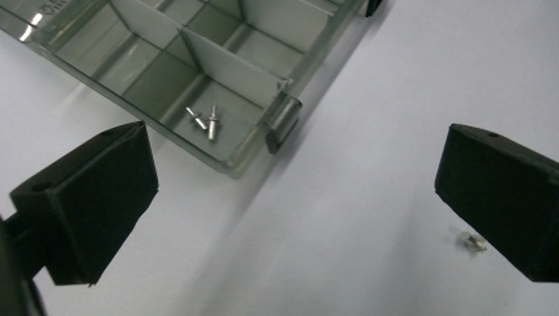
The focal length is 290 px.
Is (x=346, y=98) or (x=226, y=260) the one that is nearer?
(x=226, y=260)

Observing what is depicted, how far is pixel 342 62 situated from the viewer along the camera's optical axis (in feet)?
0.616

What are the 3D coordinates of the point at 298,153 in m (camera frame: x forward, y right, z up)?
(0.169, 0.012, 0.002)

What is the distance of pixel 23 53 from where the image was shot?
195mm

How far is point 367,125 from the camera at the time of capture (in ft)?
0.569

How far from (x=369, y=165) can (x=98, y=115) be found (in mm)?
170

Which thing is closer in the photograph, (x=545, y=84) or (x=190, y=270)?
(x=190, y=270)

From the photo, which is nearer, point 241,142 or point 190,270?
point 241,142

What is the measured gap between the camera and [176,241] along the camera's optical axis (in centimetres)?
15.4

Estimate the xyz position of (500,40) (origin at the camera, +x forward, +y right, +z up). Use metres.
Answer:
(0.192, 0.151, 0.080)

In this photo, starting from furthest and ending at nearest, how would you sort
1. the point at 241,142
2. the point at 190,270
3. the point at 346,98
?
the point at 346,98 > the point at 190,270 > the point at 241,142

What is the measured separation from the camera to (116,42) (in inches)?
7.65

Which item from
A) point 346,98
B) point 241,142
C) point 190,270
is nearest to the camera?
point 241,142

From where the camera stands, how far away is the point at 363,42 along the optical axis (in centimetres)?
19.3

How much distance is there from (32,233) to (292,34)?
6.57 inches

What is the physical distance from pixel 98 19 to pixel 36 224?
19.4 centimetres

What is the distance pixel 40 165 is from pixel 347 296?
0.628ft

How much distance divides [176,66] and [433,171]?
15.8cm

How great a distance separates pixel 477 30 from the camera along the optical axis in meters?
0.195

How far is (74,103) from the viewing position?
182 millimetres

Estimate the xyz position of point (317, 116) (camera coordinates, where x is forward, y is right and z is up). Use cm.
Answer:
(17.6, 2.4, 2.5)

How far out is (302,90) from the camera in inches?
6.97

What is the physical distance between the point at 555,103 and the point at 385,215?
0.436 ft
